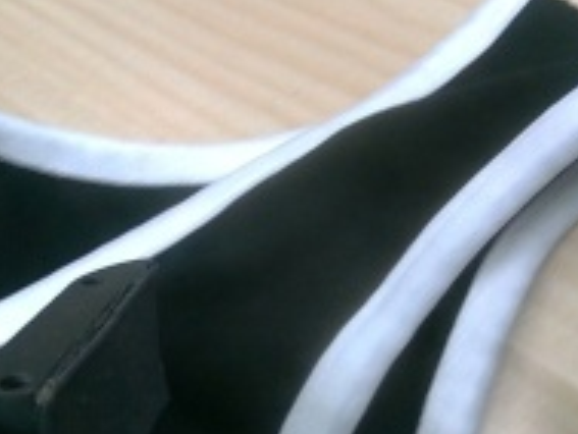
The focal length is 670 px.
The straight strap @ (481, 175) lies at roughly 5 in from the camera.
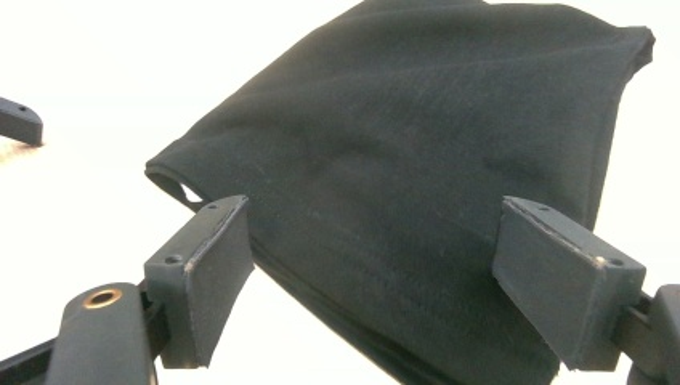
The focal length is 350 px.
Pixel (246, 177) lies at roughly 6 in from the camera.
